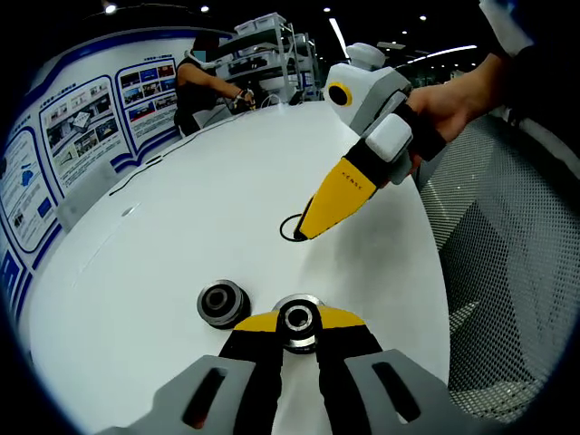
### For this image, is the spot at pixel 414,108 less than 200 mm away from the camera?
yes

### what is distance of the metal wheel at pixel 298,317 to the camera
122 mm

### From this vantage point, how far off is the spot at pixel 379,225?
203 mm

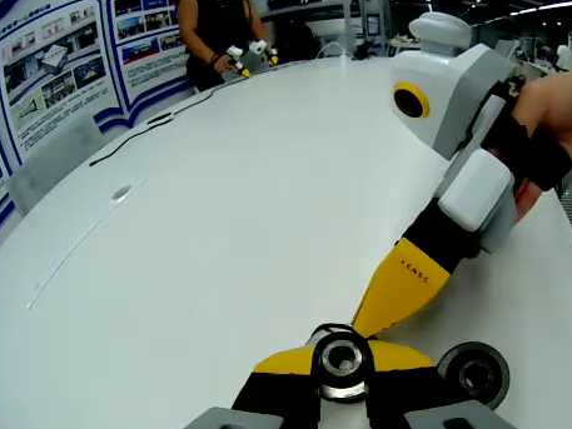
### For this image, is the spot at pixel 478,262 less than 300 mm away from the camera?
yes

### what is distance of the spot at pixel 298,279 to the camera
183 mm

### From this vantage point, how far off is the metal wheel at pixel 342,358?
116 mm

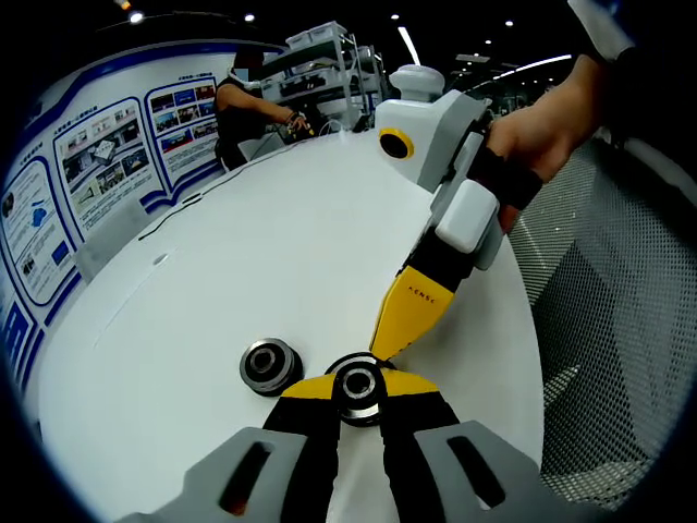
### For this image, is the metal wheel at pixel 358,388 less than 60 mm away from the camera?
no

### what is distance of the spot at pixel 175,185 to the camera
1671 mm

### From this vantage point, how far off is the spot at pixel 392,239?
264 mm

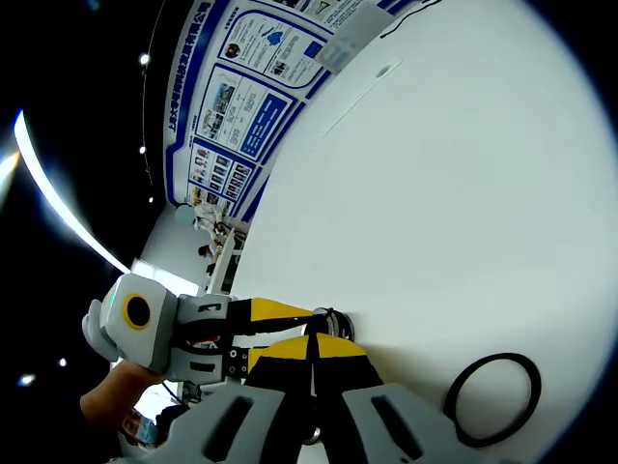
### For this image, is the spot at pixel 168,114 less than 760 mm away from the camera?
no

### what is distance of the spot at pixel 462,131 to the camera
103 mm

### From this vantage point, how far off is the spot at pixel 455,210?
97 mm

